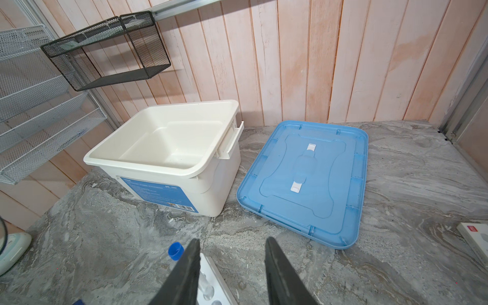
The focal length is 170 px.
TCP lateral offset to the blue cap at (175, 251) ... Left by 0.063 m.
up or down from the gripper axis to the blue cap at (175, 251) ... Down.
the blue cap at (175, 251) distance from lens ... 0.195 m.
